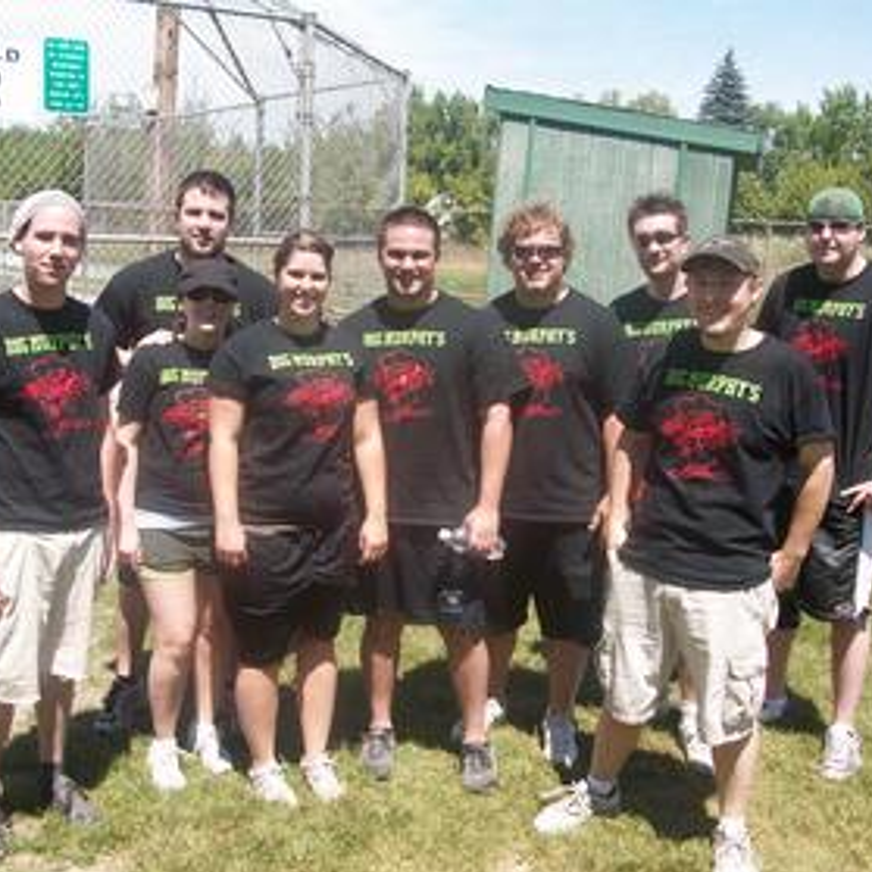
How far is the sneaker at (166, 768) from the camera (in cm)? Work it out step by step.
Opposite edges: (160, 739), (170, 791)
Actual span across the view ≈ 16.6 cm
Apparent span = √((170 − 160)² + (791 − 739)²) = 53 px
Focal length ≈ 1200 px
Distance from the camera = focal length × actual span / apparent span = 1200 × 16.6 / 53 = 375.8 cm
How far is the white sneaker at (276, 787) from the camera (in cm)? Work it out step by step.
Opposite edges: (268, 762), (289, 806)
Actual span across the view ≈ 14.8 cm
Apparent span = √((289 − 268)² + (806 − 762)²) = 49 px
Distance from the camera = focal length × actual span / apparent span = 1200 × 14.8 / 49 = 362.4 cm
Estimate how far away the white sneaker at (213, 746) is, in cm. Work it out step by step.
Opposite edges: (197, 722), (220, 774)
Actual span across the view ≈ 18.3 cm
Apparent span = √((220 − 197)² + (774 − 722)²) = 57 px
Distance from the camera = focal length × actual span / apparent span = 1200 × 18.3 / 57 = 385.3 cm
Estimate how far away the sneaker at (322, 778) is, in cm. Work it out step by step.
Opposite edges: (313, 757), (332, 801)
Actual span across the view ≈ 14.6 cm
Apparent span = √((332 − 313)² + (801 − 757)²) = 48 px
Distance from the camera = focal length × actual span / apparent span = 1200 × 14.6 / 48 = 365.0 cm
